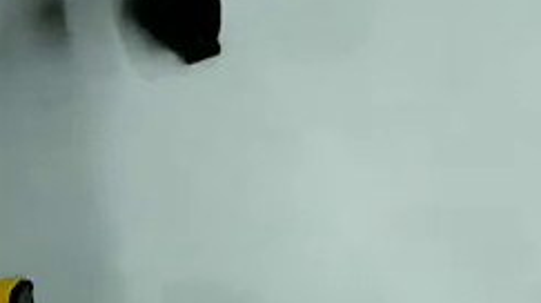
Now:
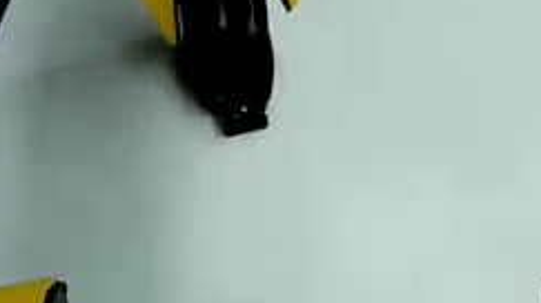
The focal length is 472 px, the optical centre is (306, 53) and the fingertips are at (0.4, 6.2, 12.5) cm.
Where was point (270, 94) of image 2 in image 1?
[220, 29]
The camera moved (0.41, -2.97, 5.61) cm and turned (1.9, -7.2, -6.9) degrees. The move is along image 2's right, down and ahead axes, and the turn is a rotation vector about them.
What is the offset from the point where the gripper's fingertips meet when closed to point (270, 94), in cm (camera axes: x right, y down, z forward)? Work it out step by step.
Match in image 1: (220, 29)
Lens distortion: small
Corrected for the turn = (220, 29) rotated by (-1.9, 7.2, 6.9) degrees = (283, 38)
Shift in y = 38 - 94 = -56 px
Pixels from centre = 38 - 53 = -15 px
Depth = (focal length × move down - pixels from centre × move ahead) / shift = (472 × (-2.97) - (-15) × 5.61) / (-56) = (-1401.84 - (-84.15)) / (-56) = -1317.69 / (-56) = 23.5 cm
Right of the camera = (x - centre x) × depth / focal length = (270 - 306) × 23.5 / 472 = -1.8 cm
Down from the camera = (y - centre y) × depth / focal length = (94 - 53) × 23.5 / 472 = 2.0 cm
From the fingertips = (right, down, depth) - fingertips = (-1.8, 2.0, 23.5) - (0.4, 6.2, 12.5) = (-2.2, -4.2, 11.0) cm
If I closed now, would that point be between the fingertips? no
